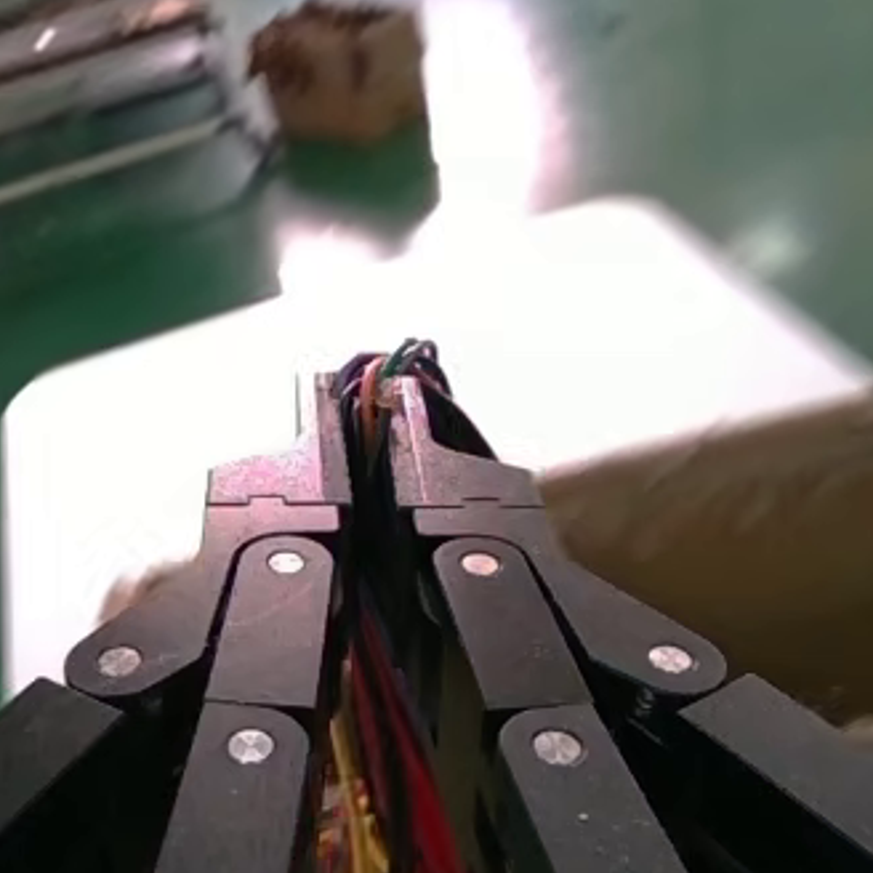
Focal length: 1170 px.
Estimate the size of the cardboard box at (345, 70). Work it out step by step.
Real size ≈ 49.9 cm
Endpoints: (248, 70), (421, 70)
Size in the image = 421 − 248 = 173 px
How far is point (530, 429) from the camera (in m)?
0.76
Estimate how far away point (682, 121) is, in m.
2.84
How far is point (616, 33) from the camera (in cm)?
338.6
